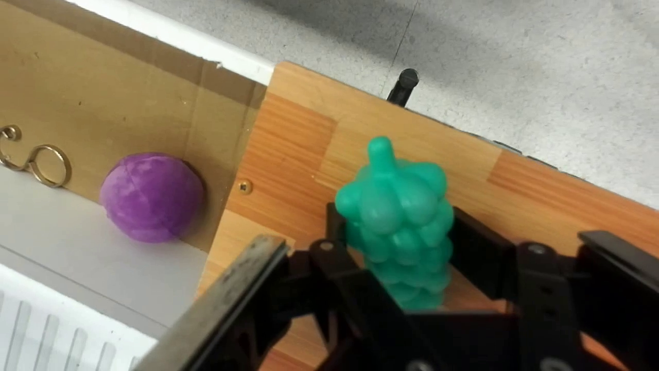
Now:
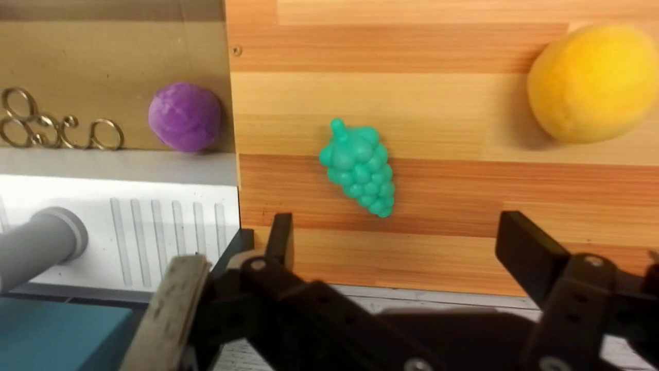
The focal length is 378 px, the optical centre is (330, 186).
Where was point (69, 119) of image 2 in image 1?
[10, 130]
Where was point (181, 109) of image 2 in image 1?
[148, 198]
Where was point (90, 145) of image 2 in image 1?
[26, 169]
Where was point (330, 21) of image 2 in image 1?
hidden
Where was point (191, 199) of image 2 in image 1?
[104, 337]
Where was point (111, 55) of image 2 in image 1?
[94, 83]
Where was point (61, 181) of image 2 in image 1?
out of view
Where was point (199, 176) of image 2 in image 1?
[132, 297]
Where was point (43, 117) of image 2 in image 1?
out of view
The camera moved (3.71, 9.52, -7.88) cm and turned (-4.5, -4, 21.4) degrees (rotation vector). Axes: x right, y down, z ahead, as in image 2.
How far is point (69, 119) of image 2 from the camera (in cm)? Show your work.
Match in image 1: (10, 130)
Lens distortion: small
Without the rotation = (10, 130) rotated by (4.5, 4, -21.4) degrees = (48, 214)
Disparity in y = 214 - 119 = 95 px
Pixels from centre = 214 - 186 = 28 px
Depth = (focal length · move down - pixels from centre · move ahead) / disparity = (378 · 9.52 - 28 · (-7.88)) / 95 = (3598.56 - (-220.64)) / 95 = 3819.2 / 95 = 40.2 cm
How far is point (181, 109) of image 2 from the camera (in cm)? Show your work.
Match in image 1: (148, 198)
Lens distortion: small
Without the rotation = (148, 198) rotated by (4.5, 4, -21.4) degrees = (191, 228)
Disparity in y = 228 - 109 = 119 px
Pixels from centre = 228 - 186 = 42 px
Depth = (focal length · move down - pixels from centre · move ahead) / disparity = (378 · 9.52 - 42 · (-7.88)) / 119 = (3598.56 - (-330.96)) / 119 = 3929.52 / 119 = 33.0 cm
